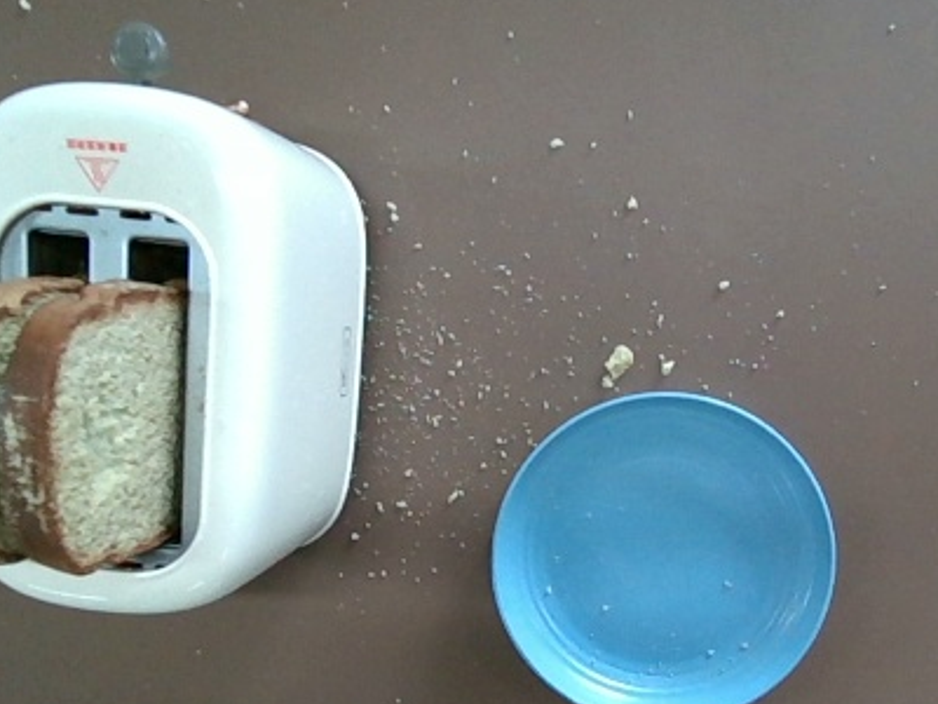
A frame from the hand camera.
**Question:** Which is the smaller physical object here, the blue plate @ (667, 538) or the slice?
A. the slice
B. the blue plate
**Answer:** A.

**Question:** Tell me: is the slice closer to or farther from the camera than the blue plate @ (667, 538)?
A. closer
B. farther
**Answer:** A.

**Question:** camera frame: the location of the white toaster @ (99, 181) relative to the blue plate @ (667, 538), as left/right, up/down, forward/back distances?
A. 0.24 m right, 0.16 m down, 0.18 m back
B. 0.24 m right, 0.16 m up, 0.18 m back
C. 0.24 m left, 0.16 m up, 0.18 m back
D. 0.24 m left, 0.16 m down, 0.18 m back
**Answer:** C.

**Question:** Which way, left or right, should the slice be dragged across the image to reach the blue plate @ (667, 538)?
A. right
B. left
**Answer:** A.

